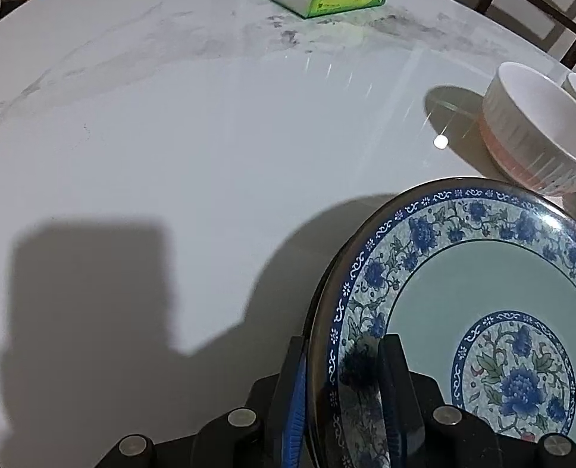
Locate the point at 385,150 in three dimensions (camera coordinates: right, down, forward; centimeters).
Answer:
(6.3, -5.5, 23.1)

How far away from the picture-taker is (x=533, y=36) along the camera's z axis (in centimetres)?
85.0

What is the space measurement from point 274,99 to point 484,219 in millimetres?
158

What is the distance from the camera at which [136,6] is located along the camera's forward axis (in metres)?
0.300

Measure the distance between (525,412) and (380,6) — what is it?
1.434ft

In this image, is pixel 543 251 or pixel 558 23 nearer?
pixel 543 251

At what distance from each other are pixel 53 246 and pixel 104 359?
0.067 meters

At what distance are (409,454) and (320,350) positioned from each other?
1.98 inches

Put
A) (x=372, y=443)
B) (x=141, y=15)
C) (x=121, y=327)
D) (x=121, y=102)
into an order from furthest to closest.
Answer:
(x=141, y=15) → (x=121, y=102) → (x=121, y=327) → (x=372, y=443)

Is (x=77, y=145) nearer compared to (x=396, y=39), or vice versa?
(x=77, y=145)

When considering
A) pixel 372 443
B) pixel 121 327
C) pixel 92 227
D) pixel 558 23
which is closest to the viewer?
pixel 372 443

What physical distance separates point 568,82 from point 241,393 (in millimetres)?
375

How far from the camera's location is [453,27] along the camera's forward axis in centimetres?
39.1

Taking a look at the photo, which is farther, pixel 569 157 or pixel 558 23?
pixel 558 23

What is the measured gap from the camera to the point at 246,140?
216 millimetres

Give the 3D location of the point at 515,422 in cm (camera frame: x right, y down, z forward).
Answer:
(9.5, 8.1, 11.9)

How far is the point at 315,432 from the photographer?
0.098 m

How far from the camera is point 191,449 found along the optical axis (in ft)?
0.238

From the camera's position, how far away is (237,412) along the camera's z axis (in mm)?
80

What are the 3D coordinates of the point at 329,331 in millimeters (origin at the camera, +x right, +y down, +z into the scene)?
(13, 32, 116)

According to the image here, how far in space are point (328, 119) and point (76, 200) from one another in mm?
166

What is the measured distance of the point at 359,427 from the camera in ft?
0.345

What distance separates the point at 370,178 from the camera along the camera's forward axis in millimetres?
215
